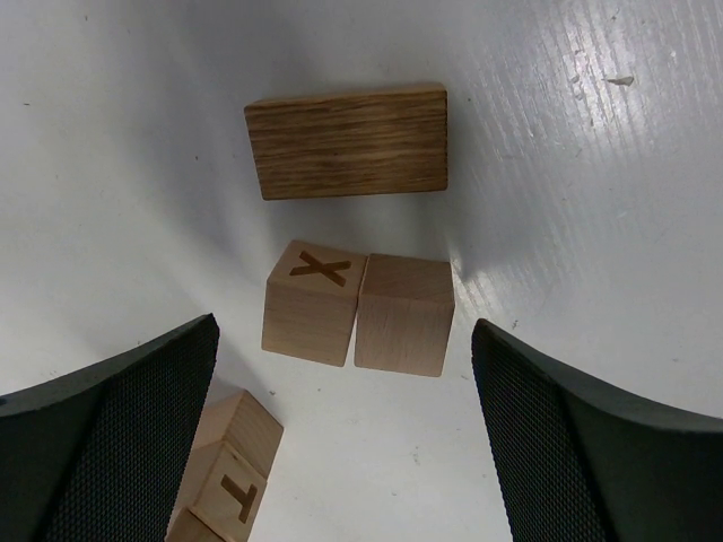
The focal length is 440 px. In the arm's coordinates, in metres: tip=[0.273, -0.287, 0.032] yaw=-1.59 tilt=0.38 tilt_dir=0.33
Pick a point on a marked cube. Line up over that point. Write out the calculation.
Marked cube: pixel (312, 285)
Spot straight below the gripper: (342, 326)
Offset right in the image ≈ -0.009 m
Offset up in the image ≈ 0.016 m
Image right, in the arm's axes = (cos(yaw), sin(yaw)) = (cos(-1.59), sin(-1.59)) = (-0.019, -1.000)
Image up, in the arm's axes = (-sin(yaw), cos(yaw)) = (1.000, -0.019)
Move = offset right * image right + offset up * image up = -0.009 * (-0.019, -1.000) + 0.016 * (1.000, -0.019) = (0.016, 0.009) m
Goal = tip + move = (0.273, -0.287) + (0.016, 0.009) = (0.289, -0.278) m
Length of the move = sqrt(0.016^2 + 0.009^2) = 0.018 m
Lined up already (within 0.02 m)? 0.018 < 0.02, so yes
